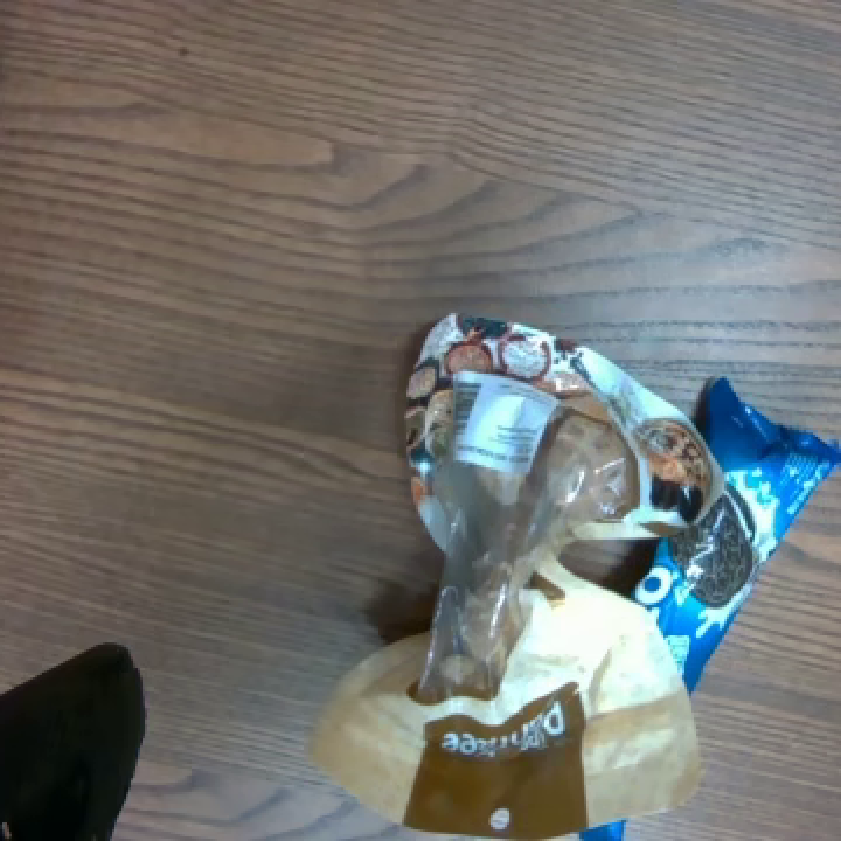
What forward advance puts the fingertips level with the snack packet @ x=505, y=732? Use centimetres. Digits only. 13.8
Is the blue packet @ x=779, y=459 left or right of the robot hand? right
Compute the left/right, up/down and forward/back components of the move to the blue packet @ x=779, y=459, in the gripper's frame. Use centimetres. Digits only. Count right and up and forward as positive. (9.8, -7.2, 19.2)
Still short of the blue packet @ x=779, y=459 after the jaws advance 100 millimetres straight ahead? yep
